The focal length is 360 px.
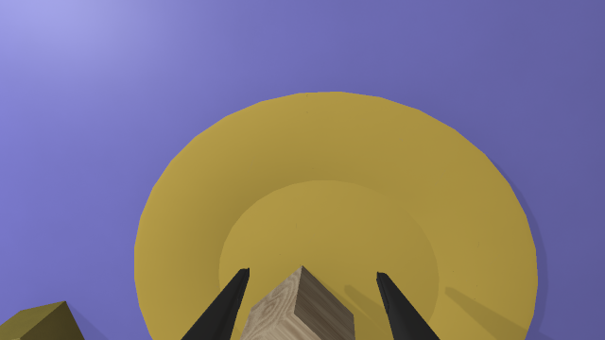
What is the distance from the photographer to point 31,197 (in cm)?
24.3

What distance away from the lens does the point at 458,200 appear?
0.671 feet

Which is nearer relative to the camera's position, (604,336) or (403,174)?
(403,174)

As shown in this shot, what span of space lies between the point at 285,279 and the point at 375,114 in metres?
0.122

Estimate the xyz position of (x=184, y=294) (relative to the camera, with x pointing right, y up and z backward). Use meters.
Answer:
(-0.079, -0.083, -0.239)

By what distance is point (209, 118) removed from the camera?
0.714 ft

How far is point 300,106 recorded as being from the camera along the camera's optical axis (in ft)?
0.644

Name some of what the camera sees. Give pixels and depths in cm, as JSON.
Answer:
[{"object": "cube", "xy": [300, 313], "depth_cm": 19.0}, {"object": "plate", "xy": [337, 219], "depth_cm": 22.2}]

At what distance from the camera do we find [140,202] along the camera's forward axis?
0.236m

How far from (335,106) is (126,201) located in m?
0.152

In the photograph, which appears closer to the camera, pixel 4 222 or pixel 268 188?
pixel 268 188

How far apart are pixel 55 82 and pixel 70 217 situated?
9.0cm

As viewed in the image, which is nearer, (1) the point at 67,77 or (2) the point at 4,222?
(1) the point at 67,77

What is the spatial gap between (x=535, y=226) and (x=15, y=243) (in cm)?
34.7

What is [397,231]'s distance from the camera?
0.724 feet

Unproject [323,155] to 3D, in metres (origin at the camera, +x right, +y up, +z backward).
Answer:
(0.012, 0.009, -0.207)

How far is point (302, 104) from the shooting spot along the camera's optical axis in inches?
7.71

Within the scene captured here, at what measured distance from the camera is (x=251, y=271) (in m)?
0.237
